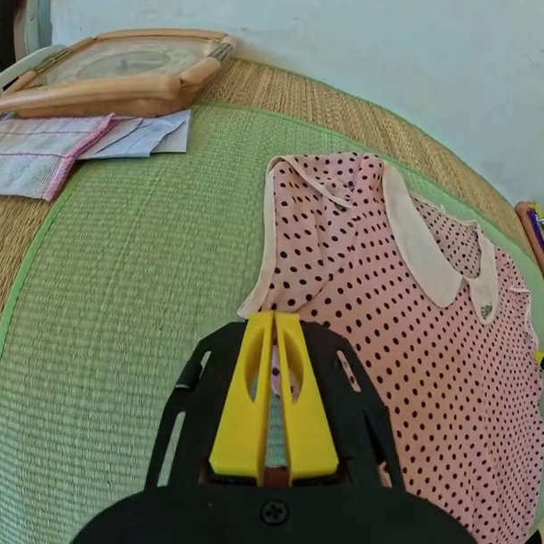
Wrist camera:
From where this photo was taken, how far away is pixel x=267, y=188, in centimeters? A rough figure will do. Digits only.
Answer:
31
Tell me if pixel x=374, y=202 is beyond 60 cm from the camera.
Answer:
no
Say whether pixel x=452, y=381 sits closer to the lens than pixel x=224, y=423 does.
Answer:
no
closer to camera: pixel x=106, y=257 or pixel x=144, y=175?
Answer:
pixel x=106, y=257
How far away from the viewer does pixel x=480, y=361 sit, in centimeters? A rough figure will do. Digits only.
Answer:
29
